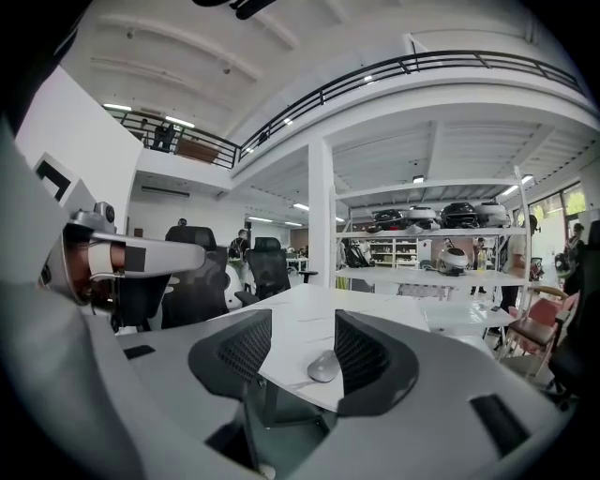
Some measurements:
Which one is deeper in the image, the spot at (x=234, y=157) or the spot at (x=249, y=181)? The spot at (x=234, y=157).
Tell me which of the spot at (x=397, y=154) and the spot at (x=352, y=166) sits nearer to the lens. The spot at (x=397, y=154).
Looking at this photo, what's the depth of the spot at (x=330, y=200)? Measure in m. 1.52 m.
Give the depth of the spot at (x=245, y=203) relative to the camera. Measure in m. 4.65 m.
